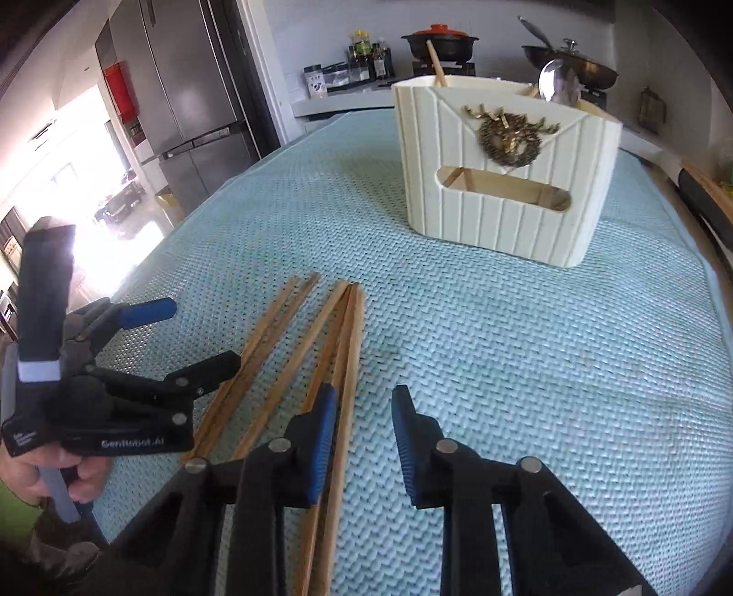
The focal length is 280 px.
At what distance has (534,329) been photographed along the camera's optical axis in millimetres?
155

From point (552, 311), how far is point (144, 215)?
15.611 ft

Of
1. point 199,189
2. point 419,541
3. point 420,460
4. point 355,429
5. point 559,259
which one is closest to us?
point 420,460

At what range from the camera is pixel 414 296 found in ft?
0.61

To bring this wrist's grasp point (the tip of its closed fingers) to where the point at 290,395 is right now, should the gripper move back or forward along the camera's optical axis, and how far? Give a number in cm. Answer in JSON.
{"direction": "forward", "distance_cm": 2.7}

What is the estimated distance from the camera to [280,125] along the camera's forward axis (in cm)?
66.9

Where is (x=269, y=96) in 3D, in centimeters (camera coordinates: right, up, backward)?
(-26.5, 63.4, -58.9)

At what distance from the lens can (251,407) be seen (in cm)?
15.6

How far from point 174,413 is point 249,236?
0.739 feet

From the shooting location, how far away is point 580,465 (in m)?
0.10

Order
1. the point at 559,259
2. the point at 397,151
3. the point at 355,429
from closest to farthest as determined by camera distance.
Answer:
1. the point at 355,429
2. the point at 559,259
3. the point at 397,151

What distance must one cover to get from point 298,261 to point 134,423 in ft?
0.60

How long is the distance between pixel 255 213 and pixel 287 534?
32.7 centimetres

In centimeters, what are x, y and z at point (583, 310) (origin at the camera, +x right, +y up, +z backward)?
(15.5, 0.5, -15.3)

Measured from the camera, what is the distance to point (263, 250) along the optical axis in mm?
258

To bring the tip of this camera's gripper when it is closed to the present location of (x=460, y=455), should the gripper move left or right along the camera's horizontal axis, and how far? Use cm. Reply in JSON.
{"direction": "right", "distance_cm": 2.8}

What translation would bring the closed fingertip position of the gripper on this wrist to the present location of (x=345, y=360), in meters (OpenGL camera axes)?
(-0.011, 0.012, -0.032)

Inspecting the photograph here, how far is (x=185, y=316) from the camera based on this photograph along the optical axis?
22.1 cm

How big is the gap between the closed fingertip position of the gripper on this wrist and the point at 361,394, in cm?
2.2

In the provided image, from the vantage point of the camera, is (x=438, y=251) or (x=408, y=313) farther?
(x=438, y=251)

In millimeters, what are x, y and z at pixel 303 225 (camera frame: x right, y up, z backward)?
(-60, 92, -270)

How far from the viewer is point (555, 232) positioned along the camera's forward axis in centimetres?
15.9

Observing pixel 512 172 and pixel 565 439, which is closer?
pixel 565 439

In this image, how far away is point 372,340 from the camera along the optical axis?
17.1 cm

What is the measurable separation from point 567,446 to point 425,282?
0.14m

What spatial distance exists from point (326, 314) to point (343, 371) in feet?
0.15
